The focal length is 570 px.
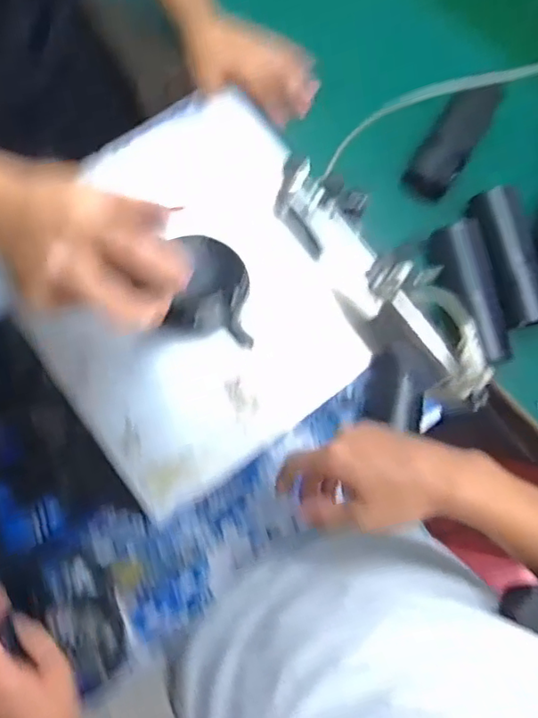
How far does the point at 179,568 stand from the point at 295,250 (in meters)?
0.358

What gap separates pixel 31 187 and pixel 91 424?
217 millimetres

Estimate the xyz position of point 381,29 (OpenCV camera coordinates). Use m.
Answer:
(0.140, -0.426, 0.719)

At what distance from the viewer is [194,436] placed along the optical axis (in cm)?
49.9

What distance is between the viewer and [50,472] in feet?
2.019

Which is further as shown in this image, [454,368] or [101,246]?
[454,368]

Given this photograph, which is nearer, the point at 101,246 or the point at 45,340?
the point at 101,246

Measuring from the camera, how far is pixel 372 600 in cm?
42.4

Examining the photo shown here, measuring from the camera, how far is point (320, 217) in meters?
0.549

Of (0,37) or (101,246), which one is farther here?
(0,37)

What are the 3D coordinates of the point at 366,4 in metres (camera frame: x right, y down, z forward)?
(0.123, -0.468, 0.726)

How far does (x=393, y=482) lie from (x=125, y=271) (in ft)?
0.789

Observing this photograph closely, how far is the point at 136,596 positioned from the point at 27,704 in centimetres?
18.4

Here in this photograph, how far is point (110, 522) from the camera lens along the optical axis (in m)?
0.622

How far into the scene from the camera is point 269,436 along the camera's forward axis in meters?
0.508

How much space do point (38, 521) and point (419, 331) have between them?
435 mm

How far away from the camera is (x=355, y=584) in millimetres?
443

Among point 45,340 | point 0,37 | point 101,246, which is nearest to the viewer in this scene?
point 101,246

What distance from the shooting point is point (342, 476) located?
44.6 centimetres

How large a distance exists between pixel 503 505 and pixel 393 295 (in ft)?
0.565

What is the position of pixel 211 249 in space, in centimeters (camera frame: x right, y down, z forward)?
(-5.6, -10.1, 50.7)

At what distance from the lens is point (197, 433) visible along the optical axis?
1.639 feet

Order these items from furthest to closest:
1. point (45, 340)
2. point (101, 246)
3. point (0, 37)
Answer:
point (0, 37) → point (45, 340) → point (101, 246)
